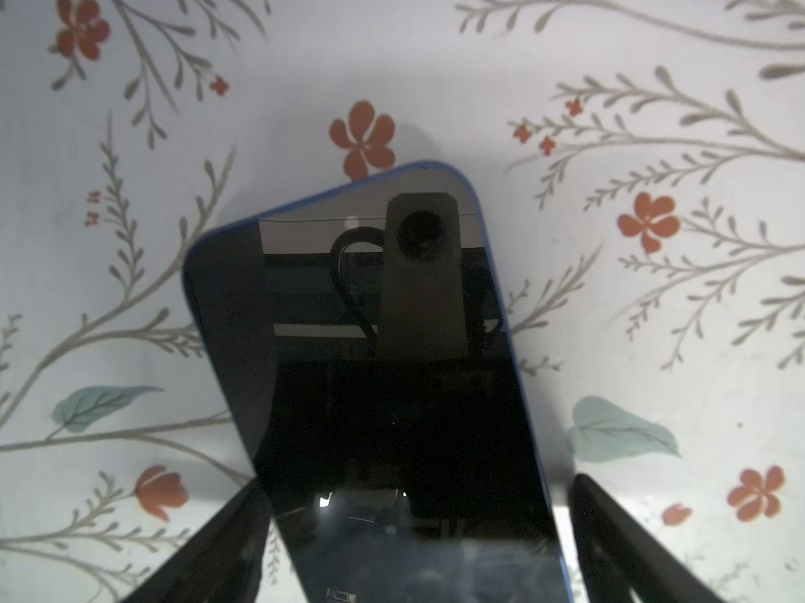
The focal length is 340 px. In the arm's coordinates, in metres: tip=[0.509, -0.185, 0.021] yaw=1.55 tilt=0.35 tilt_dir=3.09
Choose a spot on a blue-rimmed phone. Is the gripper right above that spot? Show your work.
Blue-rimmed phone: at (379, 366)
Going straight down, the gripper lands at: (417, 492)
Error right in the picture ~ -0.010 m
Error up in the picture ~ 0.035 m
Picture right, in the arm's axes = (cos(yaw), sin(yaw)) = (cos(1.55), sin(1.55)) = (0.021, 1.000)
Picture up, in the arm's axes = (-sin(yaw), cos(yaw)) = (-1.000, 0.021)
Move = error right * picture right + error up * picture up = -0.010 * (0.021, 1.000) + 0.035 * (-1.000, 0.021) = (-0.035, -0.009) m
Target = tip + move = (0.509, -0.185) + (-0.035, -0.009) = (0.474, -0.194) m
Distance to move = sqrt((-0.035)**2 + (-0.009)**2) = 0.036 m
Lined up (within 0.02 m)? 0.036 >= 0.02, so no
